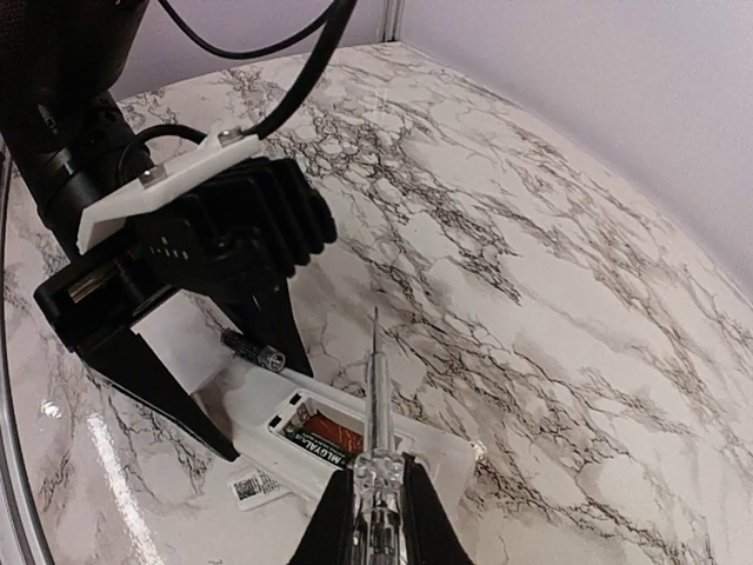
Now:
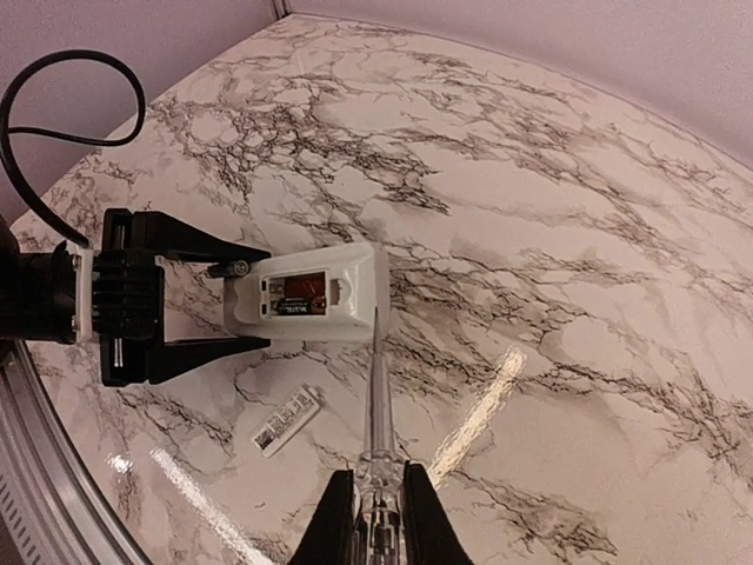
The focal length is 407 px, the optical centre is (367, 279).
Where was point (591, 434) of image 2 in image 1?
out of view
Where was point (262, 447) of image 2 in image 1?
[240, 497]
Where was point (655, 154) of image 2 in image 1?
[717, 309]
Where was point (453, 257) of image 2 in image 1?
[515, 352]
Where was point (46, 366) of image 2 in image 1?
[15, 293]
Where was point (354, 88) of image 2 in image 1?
[449, 137]
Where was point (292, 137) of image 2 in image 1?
[373, 160]
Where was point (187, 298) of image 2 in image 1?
hidden
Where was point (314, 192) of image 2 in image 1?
[384, 227]
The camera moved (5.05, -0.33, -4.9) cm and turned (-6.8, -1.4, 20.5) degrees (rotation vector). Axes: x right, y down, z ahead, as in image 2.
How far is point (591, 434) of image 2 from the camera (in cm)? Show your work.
In image 1: out of view, so can't triangulate
Depth by eye ≈ 24.0 cm
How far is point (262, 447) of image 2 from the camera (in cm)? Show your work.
In image 1: (240, 497)
Lens distortion: too large to triangulate
Depth by eye ≈ 26.4 cm
